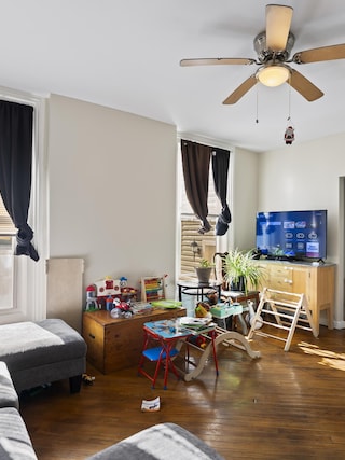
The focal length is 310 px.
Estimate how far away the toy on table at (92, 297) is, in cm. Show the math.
Endpoints: (91, 284), (91, 310)
Actual size ≈ 26.8 cm
Apparent size = 310 − 284 = 26 px
Distance = focal length × actual size ÷ apparent size = 310 × 26.8 ÷ 26 = 319.5 cm
